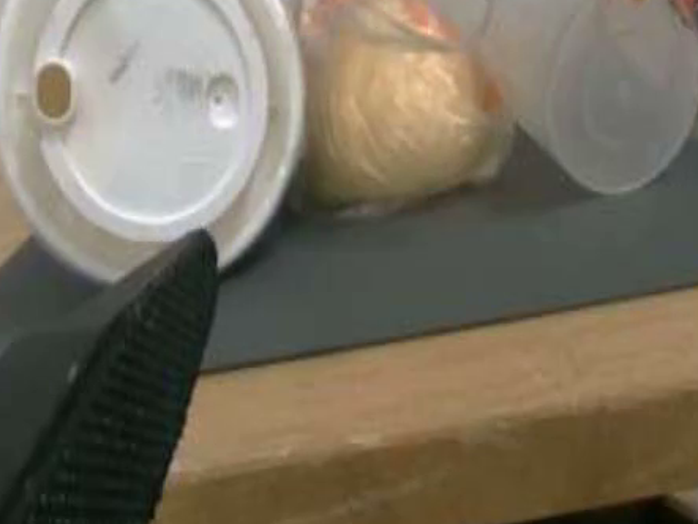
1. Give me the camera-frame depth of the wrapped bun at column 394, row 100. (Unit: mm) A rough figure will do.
About 260 millimeters
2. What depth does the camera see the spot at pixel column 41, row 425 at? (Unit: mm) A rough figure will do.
About 83 millimeters
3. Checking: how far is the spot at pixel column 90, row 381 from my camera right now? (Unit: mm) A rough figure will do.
About 89 millimeters
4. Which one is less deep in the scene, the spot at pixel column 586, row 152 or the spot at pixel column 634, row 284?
The spot at pixel column 634, row 284
